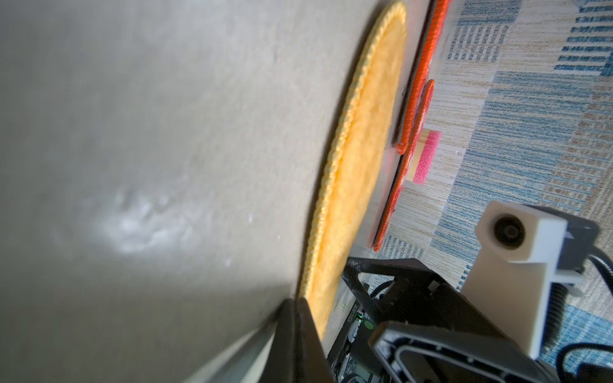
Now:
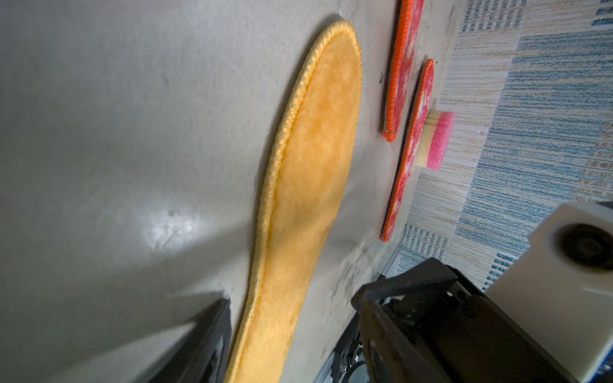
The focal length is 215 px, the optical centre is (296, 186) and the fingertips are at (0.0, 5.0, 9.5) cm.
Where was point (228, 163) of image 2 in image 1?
[301, 161]
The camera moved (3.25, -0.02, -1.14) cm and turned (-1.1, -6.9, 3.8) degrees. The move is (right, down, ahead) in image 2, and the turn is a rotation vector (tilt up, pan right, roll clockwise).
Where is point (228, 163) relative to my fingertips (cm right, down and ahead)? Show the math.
Same point in image 1: (301, 161)
Lens distortion: small
Corrected for the turn = (301, 161) rotated by (1.1, 6.9, -3.8) degrees = (325, 155)
Shift in x = 325 - 228 = 97 px
Pixels from centre = 325 - 296 = 29 px
Depth = (focal length * move right - pixels from centre * move ahead) / shift = (215 * 3.25 - 29 * (-1.14)) / 97 = (698.75 - (-33.06)) / 97 = 731.81 / 97 = 7.5 cm
Right of the camera = (x - centre x) * depth / focal length = (228 - 296) * 7.5 / 215 = -2.4 cm
Down from the camera = (y - centre y) * depth / focal length = (163 - 186) * 7.5 / 215 = -0.8 cm
Offset = (right, down, depth) - fingertips = (-2.4, -0.8, 7.5) - (0.0, 5.0, 9.5) = (-2.4, -5.8, -2.0) cm
Between the fingers? no
